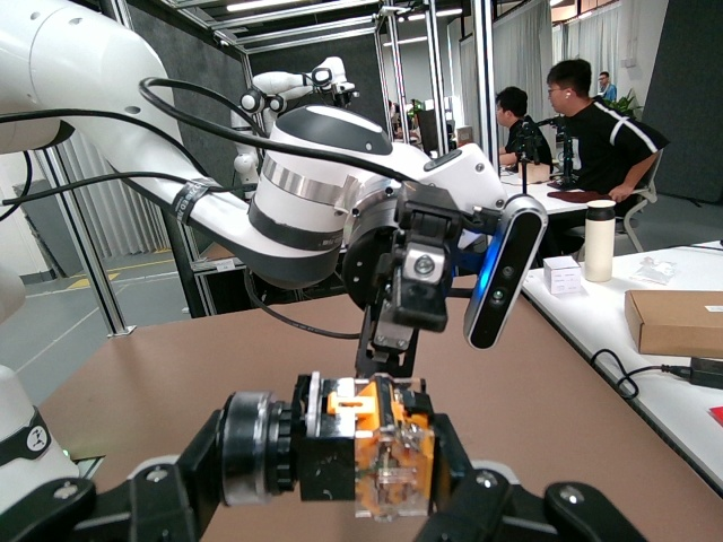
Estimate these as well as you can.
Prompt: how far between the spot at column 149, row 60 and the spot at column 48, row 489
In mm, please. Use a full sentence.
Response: The spot at column 149, row 60 and the spot at column 48, row 489 sit about 388 mm from each other.

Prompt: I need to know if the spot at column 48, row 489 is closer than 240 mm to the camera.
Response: Yes

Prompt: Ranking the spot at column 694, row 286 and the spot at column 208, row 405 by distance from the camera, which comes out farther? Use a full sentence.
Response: Looking at the spot at column 694, row 286 and the spot at column 208, row 405, the one further back is the spot at column 694, row 286.

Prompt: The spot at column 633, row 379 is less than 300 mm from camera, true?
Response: No

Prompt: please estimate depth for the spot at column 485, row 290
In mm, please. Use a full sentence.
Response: The spot at column 485, row 290 lies at roughly 298 mm from the camera.

